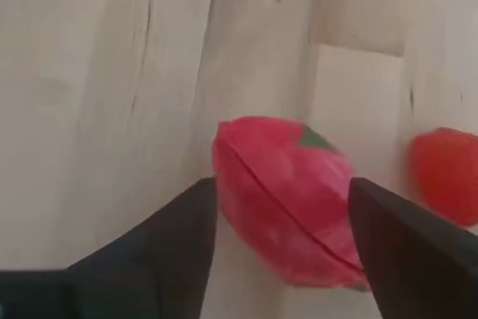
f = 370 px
Where does the red strawberry at x=466, y=175 sit, left or right, with respect to the gripper?
Answer: Right, judging by the image.
What is the depth gap between the gripper fingertips and the red strawberry at x=466, y=175, along the approach direction only?
Answer: About 2.3 cm along the axis.
